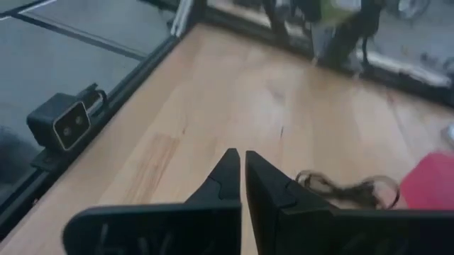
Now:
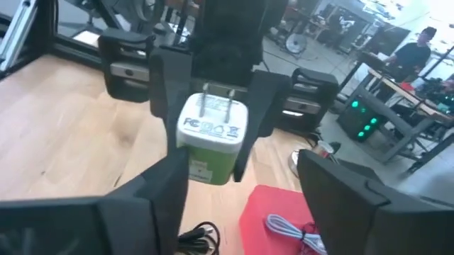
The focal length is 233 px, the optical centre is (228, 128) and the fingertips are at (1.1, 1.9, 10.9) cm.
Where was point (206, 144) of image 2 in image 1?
out of view
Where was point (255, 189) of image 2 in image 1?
[429, 155]
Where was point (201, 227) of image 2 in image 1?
[372, 181]
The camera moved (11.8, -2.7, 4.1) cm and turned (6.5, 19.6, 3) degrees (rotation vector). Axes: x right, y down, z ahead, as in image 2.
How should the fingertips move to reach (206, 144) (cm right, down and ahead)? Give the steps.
Match in image 1: out of view, so can't triangulate
Estimated depth ≈ 10.9 cm
Right of the camera = (x − centre x) × depth / focal length = (206 − 228) × 10.9 / 233 = -1.0 cm
Down from the camera = (y − centre y) × depth / focal length = (144 − 128) × 10.9 / 233 = 0.7 cm
Offset = (right, down, depth) − fingertips = (-1.0, 0.7, 10.9) − (1.1, 1.9, 10.9) = (-2.1, -1.2, 0.0) cm
Between the fingers? maybe
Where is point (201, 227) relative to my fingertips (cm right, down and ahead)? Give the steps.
Match in image 1: (372, 181)
Lens distortion: small
Without the rotation = (372, 181) rotated by (-6.5, -19.6, -3) degrees = (283, 196)
Shift in x = 283 − 201 = 82 px
Pixels from centre = 283 − 228 = 55 px
Depth = (focal length × move right − pixels from centre × move ahead) / shift = (233 × 11.8 − 55 × 4.1) / 82 = (2749.4 − 225.5) / 82 = 2523.9 / 82 = 30.8 cm
Right of the camera ≈ -3.6 cm
Down from the camera ≈ 13.3 cm
Offset = (right, down, depth) − fingertips = (-3.6, 13.3, 30.8) − (1.1, 1.9, 10.9) = (-4.7, 11.4, 19.9) cm
Between the fingers? no
